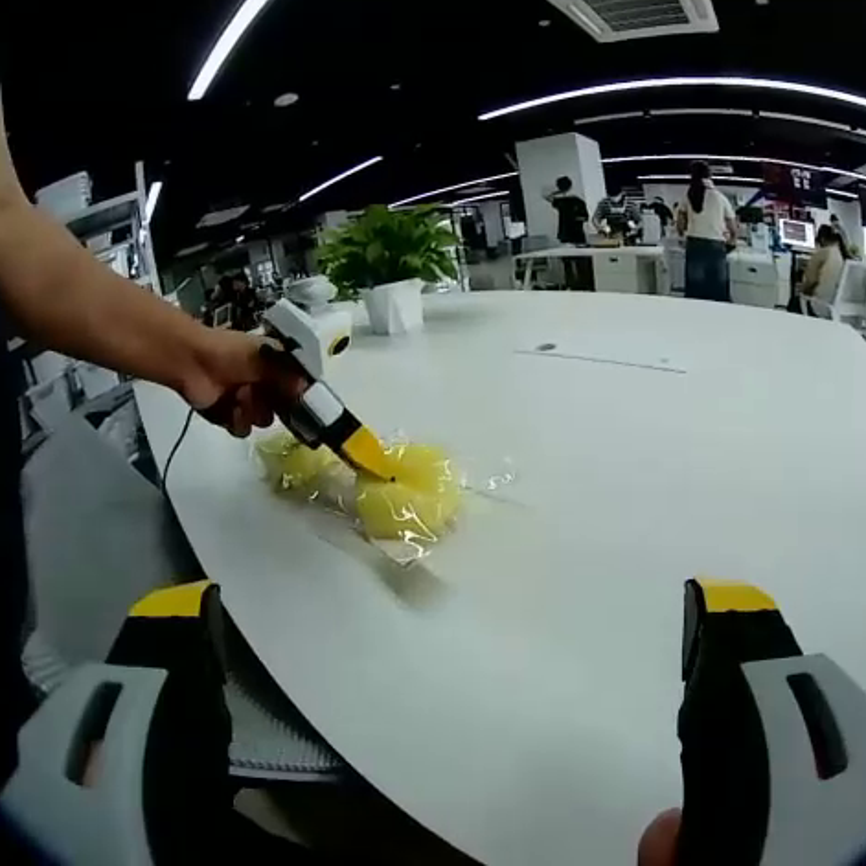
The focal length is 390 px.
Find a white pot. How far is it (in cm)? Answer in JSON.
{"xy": [396, 304], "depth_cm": 92.0}
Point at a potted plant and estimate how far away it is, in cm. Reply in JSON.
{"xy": [379, 258], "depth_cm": 84.1}
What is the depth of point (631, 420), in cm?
40.3
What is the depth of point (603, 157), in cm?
500.5
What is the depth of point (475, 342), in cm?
79.0
